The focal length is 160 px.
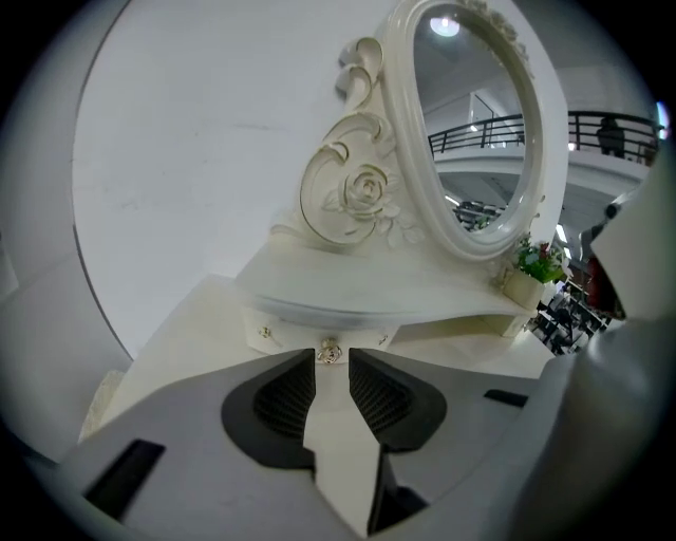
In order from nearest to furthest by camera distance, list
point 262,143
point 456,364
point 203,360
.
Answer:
1. point 203,360
2. point 262,143
3. point 456,364

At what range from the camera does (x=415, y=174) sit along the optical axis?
193 millimetres

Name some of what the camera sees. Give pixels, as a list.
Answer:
- metal knob (329, 352)
- small drawer (299, 336)

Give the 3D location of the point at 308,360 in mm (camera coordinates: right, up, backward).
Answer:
(-18, -60, -96)

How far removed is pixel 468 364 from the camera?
0.209 metres

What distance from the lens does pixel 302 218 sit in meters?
0.206

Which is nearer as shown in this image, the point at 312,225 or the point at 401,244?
the point at 312,225

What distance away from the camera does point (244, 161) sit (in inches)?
6.84

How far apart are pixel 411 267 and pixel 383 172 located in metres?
0.172

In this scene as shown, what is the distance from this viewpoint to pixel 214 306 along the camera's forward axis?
21.2cm

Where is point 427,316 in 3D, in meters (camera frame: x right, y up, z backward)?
(0.094, -0.048, -0.148)

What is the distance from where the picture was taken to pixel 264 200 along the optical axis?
7.89 inches

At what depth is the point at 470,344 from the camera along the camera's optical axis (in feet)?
0.816

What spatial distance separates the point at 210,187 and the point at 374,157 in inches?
9.31

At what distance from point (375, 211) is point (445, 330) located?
269 mm

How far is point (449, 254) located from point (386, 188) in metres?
0.186

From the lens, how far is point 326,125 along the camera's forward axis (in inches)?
6.34

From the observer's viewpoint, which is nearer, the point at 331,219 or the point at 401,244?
the point at 331,219
